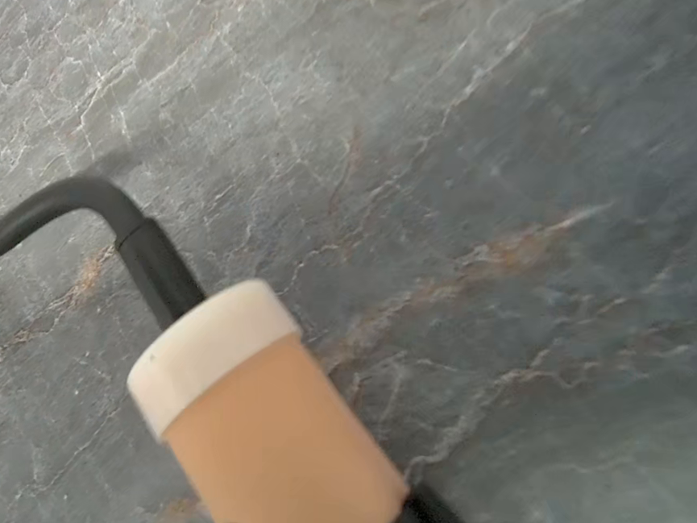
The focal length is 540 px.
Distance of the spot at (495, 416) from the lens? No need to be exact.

171 mm

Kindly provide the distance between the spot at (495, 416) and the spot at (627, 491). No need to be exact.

32 mm

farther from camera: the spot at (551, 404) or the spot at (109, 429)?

The spot at (109, 429)

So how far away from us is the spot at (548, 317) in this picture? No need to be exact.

172 mm

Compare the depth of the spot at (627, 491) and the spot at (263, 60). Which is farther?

The spot at (263, 60)

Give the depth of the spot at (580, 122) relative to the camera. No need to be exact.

180 mm

